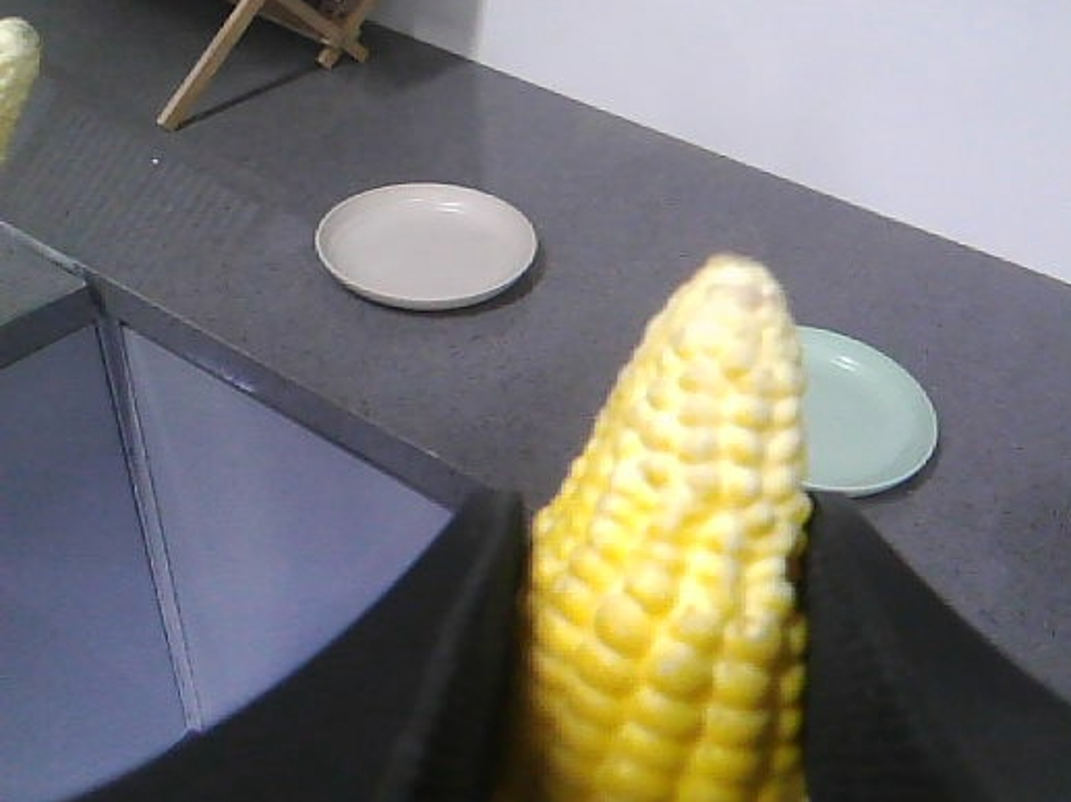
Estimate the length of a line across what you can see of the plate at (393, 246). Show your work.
Physical span ≈ 19.7 cm
Edges: (315, 246), (535, 246)
Span in the image = 535 − 315 = 220 px
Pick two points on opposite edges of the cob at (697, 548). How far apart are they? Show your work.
Physical span ≈ 2.9 cm
Edges: (533, 547), (800, 549)
Span in the image = √((800 − 533)² + (549 − 547)²) = 267 px
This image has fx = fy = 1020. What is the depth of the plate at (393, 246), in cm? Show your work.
Distance from the camera = focal length × physical span / span in the image = 1020 × 19.7 / 220 = 91.3 cm
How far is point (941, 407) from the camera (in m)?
0.868
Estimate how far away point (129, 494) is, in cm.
103.3
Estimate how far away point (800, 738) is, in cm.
11.0
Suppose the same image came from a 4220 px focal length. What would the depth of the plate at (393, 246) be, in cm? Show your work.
Distance from the camera = focal length × physical span / span in the image = 4220 × 19.7 / 220 = 377.9 cm
